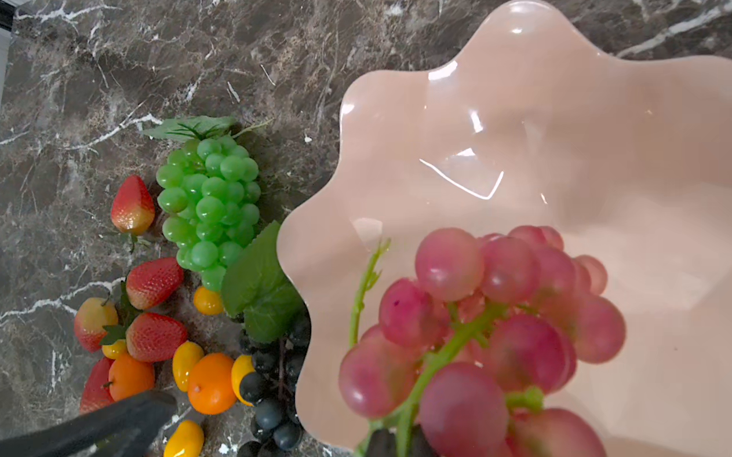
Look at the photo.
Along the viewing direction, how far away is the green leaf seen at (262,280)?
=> Somewhere near 0.244 meters.
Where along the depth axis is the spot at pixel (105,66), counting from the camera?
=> Maybe 0.497 meters.
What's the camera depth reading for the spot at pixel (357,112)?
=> Estimated at 0.231 meters.
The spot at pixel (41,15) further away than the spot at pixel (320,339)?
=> Yes
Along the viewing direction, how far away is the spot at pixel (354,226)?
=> About 0.256 meters from the camera.
